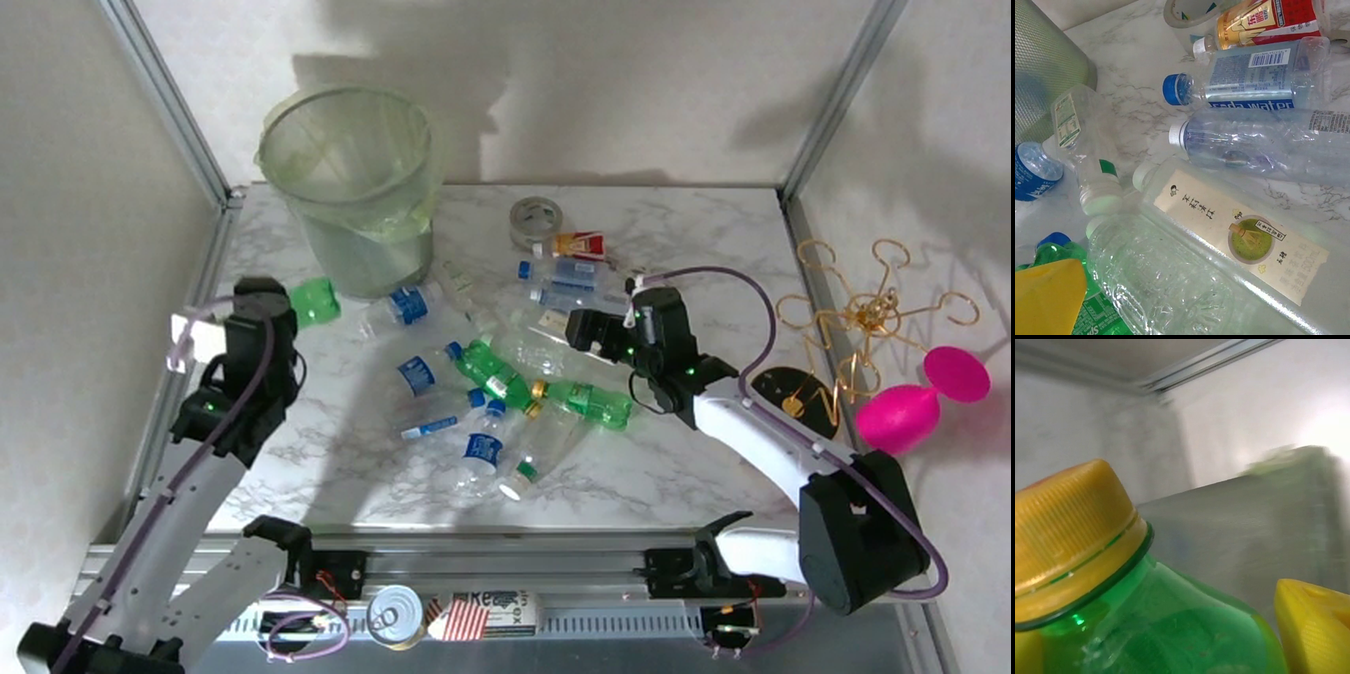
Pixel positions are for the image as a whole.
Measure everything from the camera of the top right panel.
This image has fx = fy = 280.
Operator: Determine whether the white-capped bottle @ [1288, 143] is positioned to the right of the gripper in the frame.
[A] No [B] Yes
Robot: B
Operator: I need to know whether the tea label @ [1232, 244] is less than 5 in from the hand's fingertips.
[A] Yes [B] No
Robot: A
Operator: Determine the axial distance between the fingertips and the blue-capped bottle @ [1267, 73].
[A] 13.7 in [B] 4.1 in [C] 6.1 in [D] 9.2 in
Robot: C
Operator: How far from the camera would you say the white-capped bottle @ [1288, 143] is?
[A] 7.4 in [B] 10.7 in
Robot: A
Operator: Relative to the hand, does the blue-capped bottle @ [1267, 73] fall on the left or right?
[A] left [B] right
Robot: B
Operator: Up or down, in the image from the gripper's camera, to point the fingers at the blue-capped bottle @ [1267, 73]?
[A] up [B] down
Robot: A
